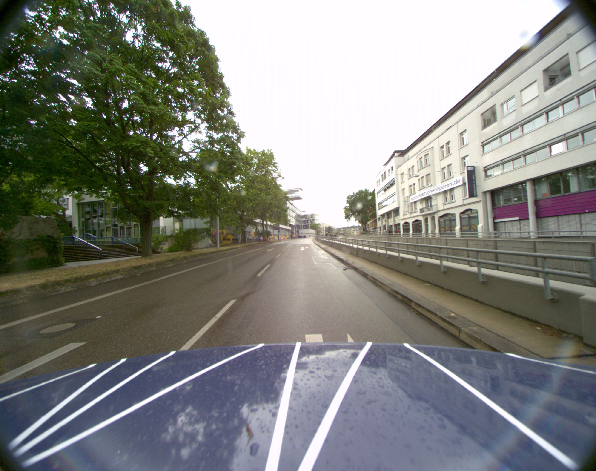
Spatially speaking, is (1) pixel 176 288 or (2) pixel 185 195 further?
(2) pixel 185 195

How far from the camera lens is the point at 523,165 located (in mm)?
20858

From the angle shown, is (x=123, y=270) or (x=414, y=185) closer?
(x=123, y=270)

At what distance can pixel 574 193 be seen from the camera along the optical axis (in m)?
17.9

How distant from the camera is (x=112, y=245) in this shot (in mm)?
23159

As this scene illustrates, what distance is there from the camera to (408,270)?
20.5ft

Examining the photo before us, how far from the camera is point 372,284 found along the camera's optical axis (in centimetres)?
645

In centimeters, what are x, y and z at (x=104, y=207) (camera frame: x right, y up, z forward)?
(-3900, 614, 4185)

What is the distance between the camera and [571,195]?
709 inches

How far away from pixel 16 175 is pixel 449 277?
14.3m

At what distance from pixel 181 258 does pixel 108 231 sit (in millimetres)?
30929

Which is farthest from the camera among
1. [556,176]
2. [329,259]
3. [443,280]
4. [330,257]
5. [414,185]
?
[414,185]

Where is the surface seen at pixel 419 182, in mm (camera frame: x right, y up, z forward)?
(21787, 10039, 37773)

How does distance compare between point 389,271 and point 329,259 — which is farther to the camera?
point 329,259

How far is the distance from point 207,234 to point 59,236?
19.1m

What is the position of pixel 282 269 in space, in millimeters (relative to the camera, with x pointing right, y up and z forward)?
(-807, -1533, 10057)

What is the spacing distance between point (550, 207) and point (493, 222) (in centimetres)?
552

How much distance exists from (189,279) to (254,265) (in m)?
3.86

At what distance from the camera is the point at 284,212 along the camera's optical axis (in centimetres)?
3883

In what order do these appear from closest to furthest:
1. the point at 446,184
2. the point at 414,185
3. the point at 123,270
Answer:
1. the point at 123,270
2. the point at 446,184
3. the point at 414,185

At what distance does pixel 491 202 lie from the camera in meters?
25.1

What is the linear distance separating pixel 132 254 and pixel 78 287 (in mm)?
18639

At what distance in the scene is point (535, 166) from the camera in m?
19.9
